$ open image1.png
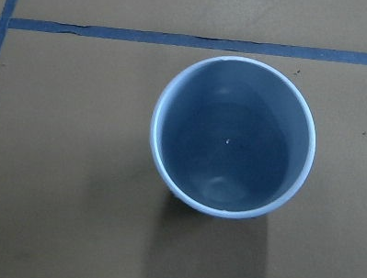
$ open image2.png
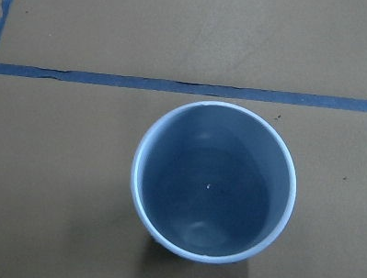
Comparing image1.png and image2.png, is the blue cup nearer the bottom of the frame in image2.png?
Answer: Yes
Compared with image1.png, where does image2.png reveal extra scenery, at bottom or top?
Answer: Top
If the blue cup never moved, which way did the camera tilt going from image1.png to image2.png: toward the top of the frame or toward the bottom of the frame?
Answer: Toward the top of the frame
